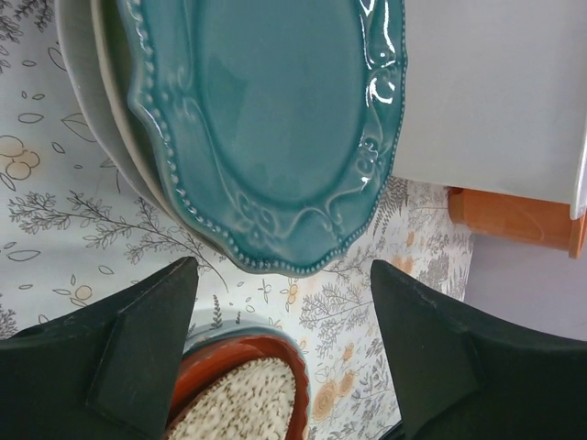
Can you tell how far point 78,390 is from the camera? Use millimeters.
66
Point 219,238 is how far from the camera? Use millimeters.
137
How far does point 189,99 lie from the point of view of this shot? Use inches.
5.0
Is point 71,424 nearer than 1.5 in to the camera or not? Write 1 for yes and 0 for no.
0
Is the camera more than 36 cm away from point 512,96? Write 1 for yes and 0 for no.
0
